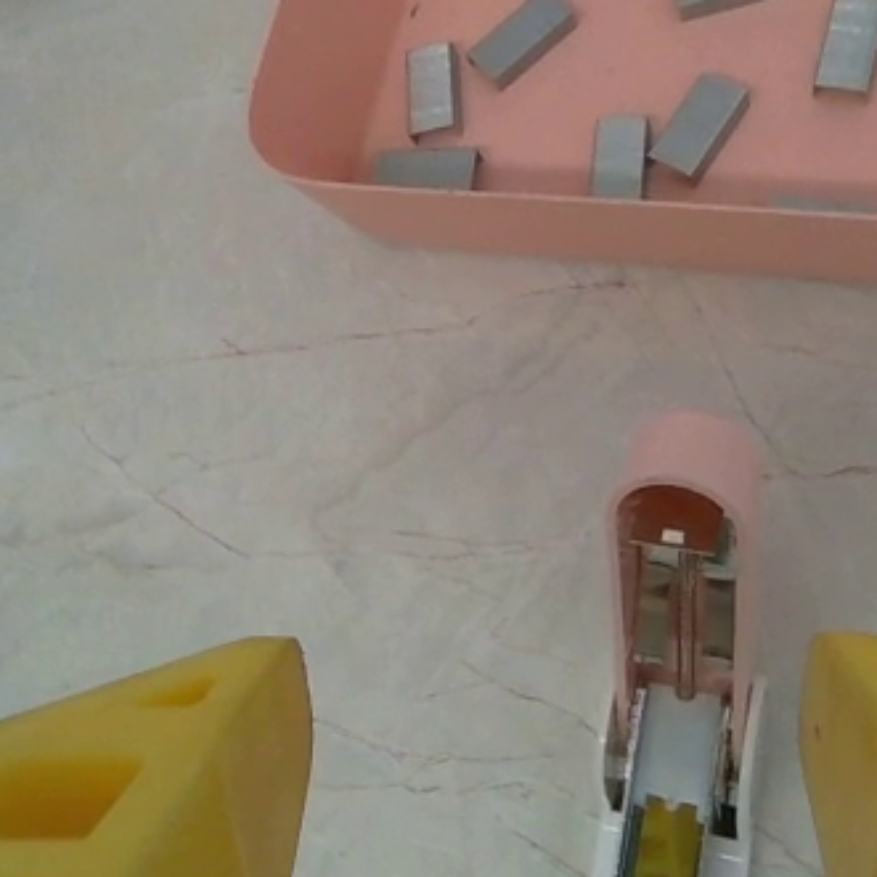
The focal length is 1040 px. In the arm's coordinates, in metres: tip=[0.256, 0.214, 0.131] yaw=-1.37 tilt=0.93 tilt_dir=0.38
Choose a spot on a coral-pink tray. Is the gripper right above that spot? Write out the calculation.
Coral-pink tray: at (706, 231)
Spot straight below the gripper: (683, 745)
Gap right in the image ≈ 0.012 m
Gap up in the image ≈ 0.094 m
Image right, in the arm's axes = (cos(yaw), sin(yaw)) = (cos(-1.37), sin(-1.37)) = (0.199, -0.980)
Image up, in the arm's axes = (-sin(yaw), cos(yaw)) = (0.980, 0.199)
Move = gap right × image right + gap up × image up = 0.012 × (0.199, -0.980) + 0.094 × (0.980, 0.199) = (0.095, 0.007) m
Goal = tip + move = (0.256, 0.214) + (0.095, 0.007) = (0.351, 0.221) m
Distance to move = √(0.095² + 0.007²) = 0.095 m
Lined up (within 0.02 m)? 0.095 ≥ 0.02, so no
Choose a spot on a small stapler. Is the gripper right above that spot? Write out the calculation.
Small stapler: at (684, 576)
Spot straight below the gripper: (683, 745)
Gap right in the image ≈ 0.006 m
Gap up in the image ≈ 0.022 m
Image right, in the arm's axes = (cos(yaw), sin(yaw)) = (cos(-1.37), sin(-1.37)) = (0.199, -0.980)
Image up, in the arm's axes = (-sin(yaw), cos(yaw)) = (0.980, 0.199)
Move = gap right × image right + gap up × image up = 0.006 × (0.199, -0.980) + 0.022 × (0.980, 0.199) = (0.023, -0.002) m
Goal = tip + move = (0.256, 0.214) + (0.023, -0.002) = (0.279, 0.212) m
Distance to move = √(0.023² + (-0.002)²) = 0.023 m
Lined up (within 0.02 m)? 0.023 ≥ 0.02, so no
